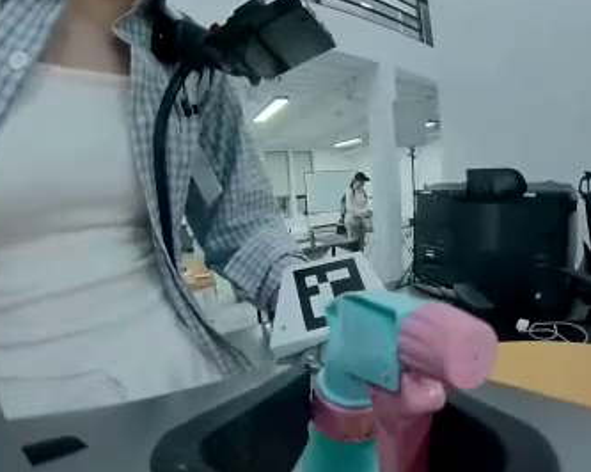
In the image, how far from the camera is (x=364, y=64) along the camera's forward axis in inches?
98.53

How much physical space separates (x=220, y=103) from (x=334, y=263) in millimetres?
231

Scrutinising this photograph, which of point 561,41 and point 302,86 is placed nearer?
point 561,41

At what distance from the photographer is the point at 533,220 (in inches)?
47.04

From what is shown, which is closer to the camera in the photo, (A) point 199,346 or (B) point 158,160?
(B) point 158,160

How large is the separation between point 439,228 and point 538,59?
1841 millimetres

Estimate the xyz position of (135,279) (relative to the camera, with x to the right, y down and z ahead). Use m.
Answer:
(-0.141, 0.037, 0.225)

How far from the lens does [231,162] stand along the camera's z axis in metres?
0.33

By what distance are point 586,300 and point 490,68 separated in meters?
2.29

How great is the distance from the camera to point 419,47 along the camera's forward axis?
100.17 inches

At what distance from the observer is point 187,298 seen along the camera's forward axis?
0.835ft

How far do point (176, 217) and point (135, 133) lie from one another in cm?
8.2

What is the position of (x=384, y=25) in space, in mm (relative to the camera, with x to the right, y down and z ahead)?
(877, -2353, 2400)

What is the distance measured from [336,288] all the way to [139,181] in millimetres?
181

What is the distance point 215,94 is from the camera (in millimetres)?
289

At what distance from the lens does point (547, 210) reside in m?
1.25

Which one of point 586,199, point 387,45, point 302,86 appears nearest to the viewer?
point 586,199

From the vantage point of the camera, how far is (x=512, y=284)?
1.21 metres

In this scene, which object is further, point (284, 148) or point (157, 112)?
point (284, 148)

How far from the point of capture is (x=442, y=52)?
2.38 m

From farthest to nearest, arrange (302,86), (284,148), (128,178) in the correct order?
1. (284,148)
2. (302,86)
3. (128,178)

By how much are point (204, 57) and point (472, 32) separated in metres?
3.24

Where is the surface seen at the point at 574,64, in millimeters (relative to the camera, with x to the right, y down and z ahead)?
(2174, -1456, 1207)
